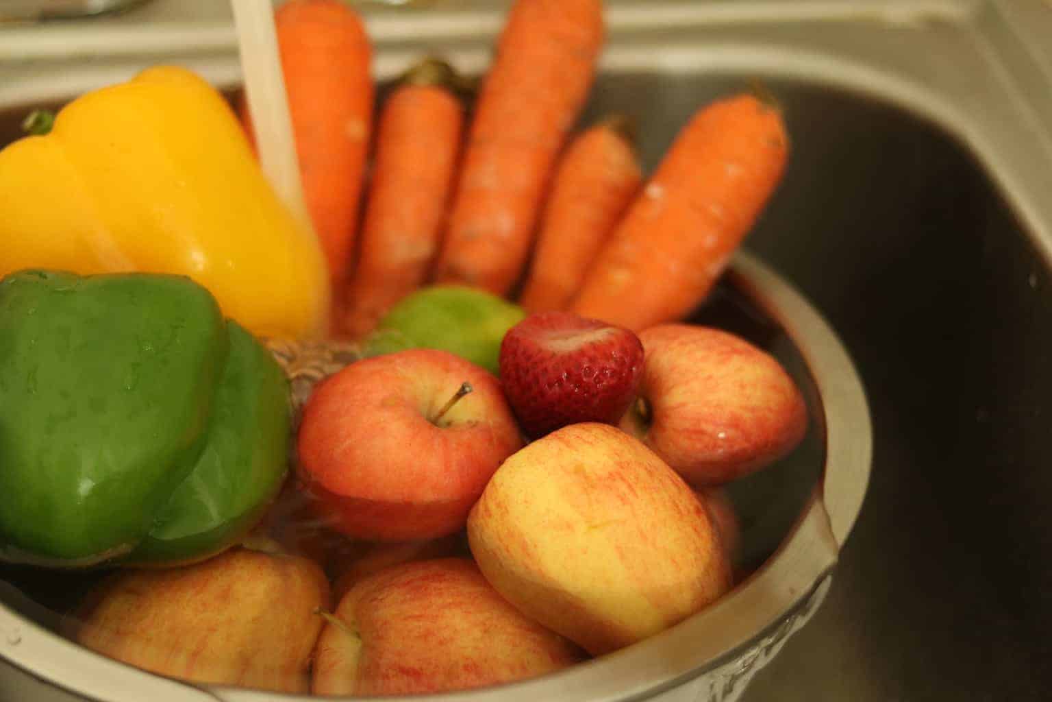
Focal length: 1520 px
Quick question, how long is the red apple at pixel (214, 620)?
It comes to about 6.6 cm.
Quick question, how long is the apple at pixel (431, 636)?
It comes to about 6.9 cm.
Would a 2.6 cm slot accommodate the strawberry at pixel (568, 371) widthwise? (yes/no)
no
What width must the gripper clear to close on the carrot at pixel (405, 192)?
Around 2.9 cm, I'd say.
